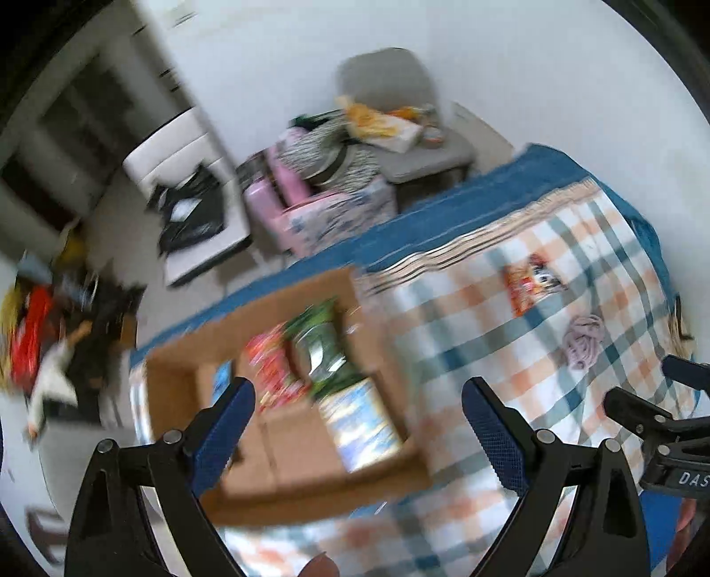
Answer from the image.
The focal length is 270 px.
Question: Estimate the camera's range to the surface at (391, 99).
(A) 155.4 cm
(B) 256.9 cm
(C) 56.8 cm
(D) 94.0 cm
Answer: (D)

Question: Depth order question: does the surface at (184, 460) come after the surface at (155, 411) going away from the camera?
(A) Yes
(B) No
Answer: (B)

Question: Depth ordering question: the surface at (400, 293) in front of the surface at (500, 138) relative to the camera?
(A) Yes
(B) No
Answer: (A)

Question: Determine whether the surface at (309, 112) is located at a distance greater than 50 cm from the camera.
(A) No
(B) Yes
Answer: (B)

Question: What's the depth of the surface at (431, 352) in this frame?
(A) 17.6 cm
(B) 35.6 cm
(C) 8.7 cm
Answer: (B)

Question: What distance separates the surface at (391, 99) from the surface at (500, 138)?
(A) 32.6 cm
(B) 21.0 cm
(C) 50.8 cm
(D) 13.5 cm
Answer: (C)

